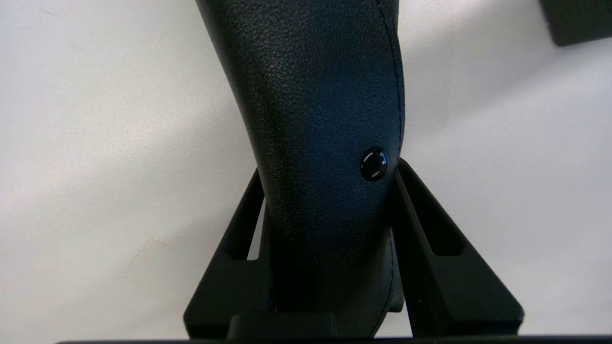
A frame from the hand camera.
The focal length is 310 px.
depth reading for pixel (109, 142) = 12.3 cm
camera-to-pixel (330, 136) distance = 8.0 cm
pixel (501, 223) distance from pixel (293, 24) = 13.1 cm
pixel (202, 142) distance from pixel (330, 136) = 6.7 cm
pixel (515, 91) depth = 13.0 cm
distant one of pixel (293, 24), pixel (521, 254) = Pixel (521, 254)
